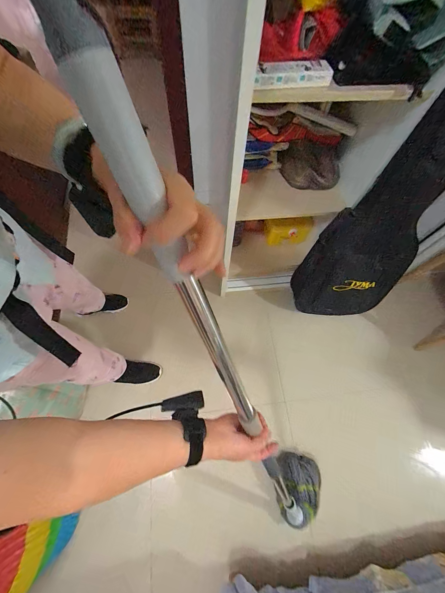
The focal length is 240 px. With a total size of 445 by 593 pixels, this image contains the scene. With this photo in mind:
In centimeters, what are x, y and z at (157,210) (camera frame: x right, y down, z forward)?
(-4.6, -6.1, 16.7)

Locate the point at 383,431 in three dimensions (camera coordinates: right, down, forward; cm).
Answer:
(80.2, 67.3, 118.5)

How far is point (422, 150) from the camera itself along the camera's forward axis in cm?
73.0

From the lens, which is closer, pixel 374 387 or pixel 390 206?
pixel 390 206

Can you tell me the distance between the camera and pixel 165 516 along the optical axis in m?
0.99

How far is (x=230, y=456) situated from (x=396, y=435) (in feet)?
3.95

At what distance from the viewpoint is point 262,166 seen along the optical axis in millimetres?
1002

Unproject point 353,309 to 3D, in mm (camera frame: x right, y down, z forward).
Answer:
(656, 65, 1188)

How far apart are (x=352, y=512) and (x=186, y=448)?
1.15 m

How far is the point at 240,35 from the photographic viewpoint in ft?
1.16

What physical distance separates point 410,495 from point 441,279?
967 millimetres

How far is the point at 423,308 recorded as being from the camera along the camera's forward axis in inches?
46.37

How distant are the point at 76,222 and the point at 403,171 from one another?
1.43m

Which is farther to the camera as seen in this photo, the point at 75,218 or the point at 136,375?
the point at 75,218

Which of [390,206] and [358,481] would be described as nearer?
[390,206]

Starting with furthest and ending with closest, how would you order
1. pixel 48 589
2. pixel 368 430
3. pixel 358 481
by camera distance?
1. pixel 368 430
2. pixel 358 481
3. pixel 48 589

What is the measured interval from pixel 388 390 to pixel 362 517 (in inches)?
22.15

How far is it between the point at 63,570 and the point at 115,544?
0.575ft

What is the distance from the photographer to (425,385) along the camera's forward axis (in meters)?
1.16

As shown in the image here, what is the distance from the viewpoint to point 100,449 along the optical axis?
27.6 cm

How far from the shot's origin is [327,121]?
34.79 inches

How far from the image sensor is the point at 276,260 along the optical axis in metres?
1.32

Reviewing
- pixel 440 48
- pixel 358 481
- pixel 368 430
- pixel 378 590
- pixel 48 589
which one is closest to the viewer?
pixel 440 48
